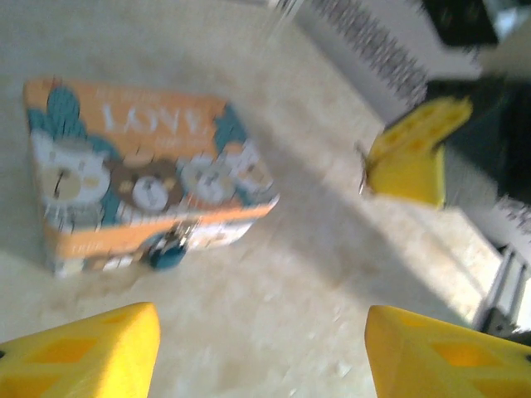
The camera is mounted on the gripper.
With respect to the fingers, the box at pixel (133, 163) is located on the left.
Along where the gripper points, the separation between its tips and the box at pixel (133, 163) is 14.8cm.
